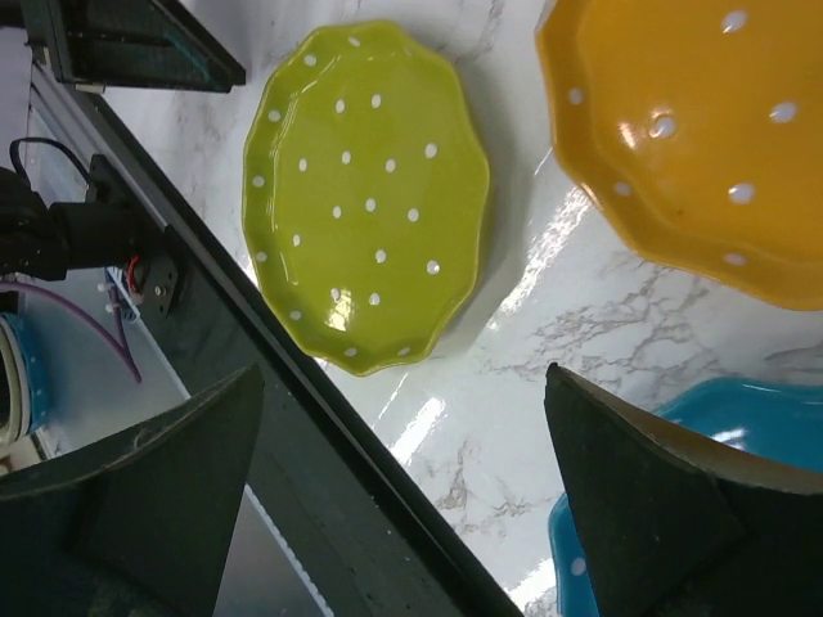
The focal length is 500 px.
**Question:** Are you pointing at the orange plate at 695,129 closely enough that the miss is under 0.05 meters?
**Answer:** No

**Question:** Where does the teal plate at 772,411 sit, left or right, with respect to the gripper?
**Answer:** right

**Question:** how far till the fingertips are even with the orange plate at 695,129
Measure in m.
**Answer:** 0.089

